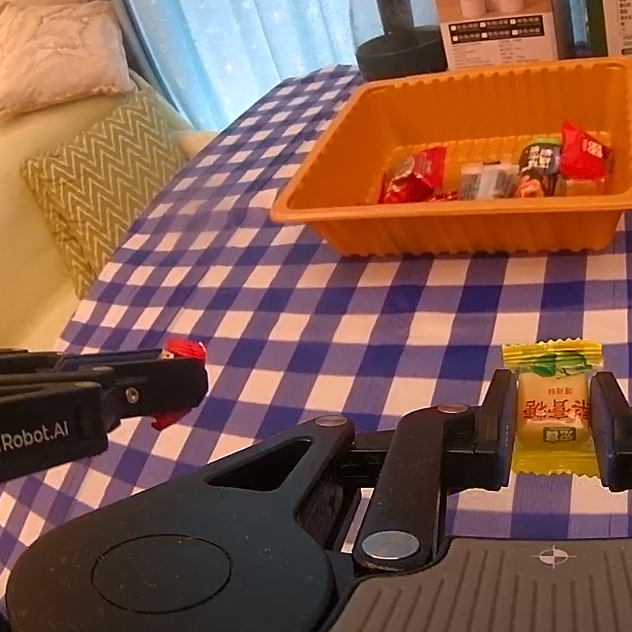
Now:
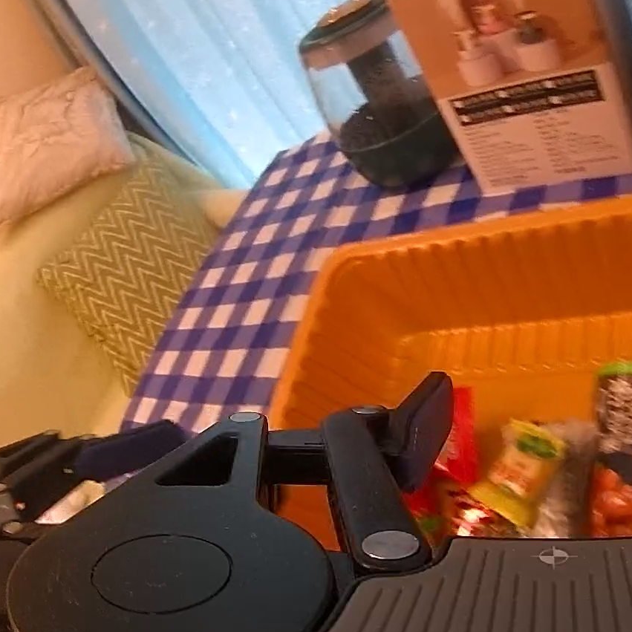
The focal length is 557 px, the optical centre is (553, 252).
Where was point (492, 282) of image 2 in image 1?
[464, 107]
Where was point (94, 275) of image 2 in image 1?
[78, 173]
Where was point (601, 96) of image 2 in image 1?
[543, 33]
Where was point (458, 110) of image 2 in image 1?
[452, 32]
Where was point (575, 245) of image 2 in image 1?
[518, 84]
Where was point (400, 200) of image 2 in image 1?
hidden
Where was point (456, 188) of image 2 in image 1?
hidden
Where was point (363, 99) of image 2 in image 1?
[381, 27]
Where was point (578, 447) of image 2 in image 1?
[507, 172]
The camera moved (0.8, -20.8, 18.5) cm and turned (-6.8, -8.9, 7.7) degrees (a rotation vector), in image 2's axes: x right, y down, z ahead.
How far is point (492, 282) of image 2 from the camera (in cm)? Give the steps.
Same point in image 1: (464, 107)
Lens distortion: small
Corrected for the turn = (464, 107) rotated by (6.8, 8.9, -7.7) degrees = (526, 45)
Disparity in y = 45 - 282 = -237 px
Pixels from centre = 45 - 252 = -207 px
Depth = (focal length · move down - pixels from centre · move ahead) / disparity = (557 · (-20.8) - (-207) · 18.5) / (-237) = (-11585.6 - (-3829.5)) / (-237) = -7756.1 / (-237) = 32.7 cm
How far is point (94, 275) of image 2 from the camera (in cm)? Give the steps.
Same point in image 1: (78, 173)
Lens distortion: too large to triangulate
Depth by eye ≈ 87.3 cm
